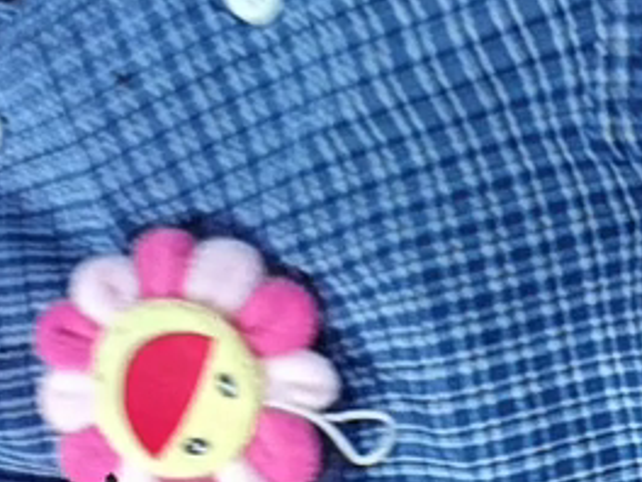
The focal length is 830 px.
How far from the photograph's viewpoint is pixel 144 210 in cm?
19.4

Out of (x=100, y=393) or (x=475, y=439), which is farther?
(x=100, y=393)

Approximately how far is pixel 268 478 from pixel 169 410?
2.6cm

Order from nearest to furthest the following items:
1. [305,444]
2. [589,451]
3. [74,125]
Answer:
[589,451], [305,444], [74,125]

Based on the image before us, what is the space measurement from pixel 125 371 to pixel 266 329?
0.113 feet

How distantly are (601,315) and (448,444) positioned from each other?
4.0cm

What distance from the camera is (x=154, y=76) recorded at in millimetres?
187

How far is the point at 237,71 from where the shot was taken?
0.18 metres

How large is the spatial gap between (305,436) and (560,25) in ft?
0.33

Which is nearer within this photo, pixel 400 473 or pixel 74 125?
pixel 400 473

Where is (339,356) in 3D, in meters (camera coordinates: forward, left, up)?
(0.181, -0.004, -0.025)

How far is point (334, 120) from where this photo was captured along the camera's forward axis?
0.558ft

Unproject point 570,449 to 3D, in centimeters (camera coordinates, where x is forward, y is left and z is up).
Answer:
(15.5, -4.8, -4.2)

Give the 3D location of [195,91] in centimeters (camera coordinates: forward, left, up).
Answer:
(18.4, 2.8, 3.3)

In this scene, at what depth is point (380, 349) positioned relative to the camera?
0.567ft

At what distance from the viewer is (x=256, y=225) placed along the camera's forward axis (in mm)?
185

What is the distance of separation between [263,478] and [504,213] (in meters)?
0.08

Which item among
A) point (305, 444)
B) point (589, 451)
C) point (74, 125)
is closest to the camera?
point (589, 451)

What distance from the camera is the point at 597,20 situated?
0.14m

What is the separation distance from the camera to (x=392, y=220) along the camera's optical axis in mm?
167

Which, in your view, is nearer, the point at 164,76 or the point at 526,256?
the point at 526,256

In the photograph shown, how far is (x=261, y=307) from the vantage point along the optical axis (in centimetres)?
18.0

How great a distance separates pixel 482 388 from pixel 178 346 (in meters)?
0.07
